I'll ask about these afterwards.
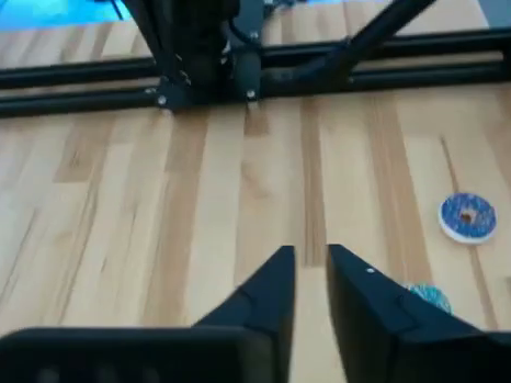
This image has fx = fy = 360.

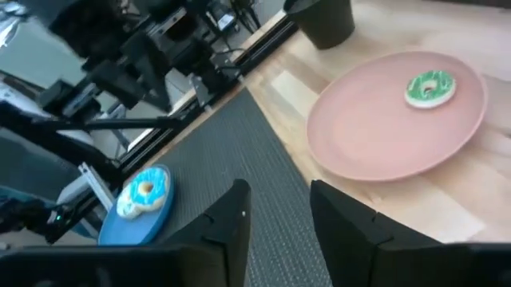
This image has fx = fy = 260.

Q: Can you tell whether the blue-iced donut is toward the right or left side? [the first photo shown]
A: right
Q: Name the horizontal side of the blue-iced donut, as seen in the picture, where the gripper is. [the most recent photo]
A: right
